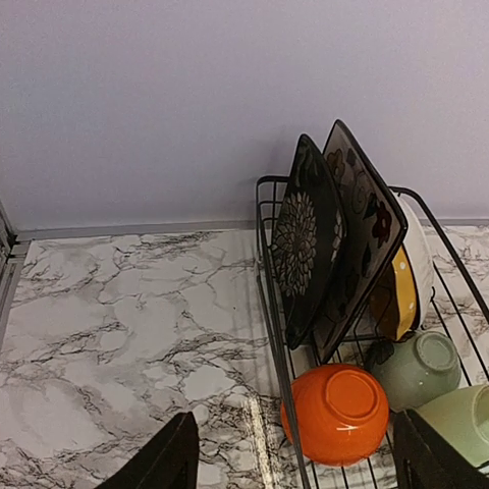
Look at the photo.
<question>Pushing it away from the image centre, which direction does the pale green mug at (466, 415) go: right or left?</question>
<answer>Right</answer>
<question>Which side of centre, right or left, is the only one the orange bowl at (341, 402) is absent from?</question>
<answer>Left</answer>
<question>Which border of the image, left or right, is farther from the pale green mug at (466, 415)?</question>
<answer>Left</answer>
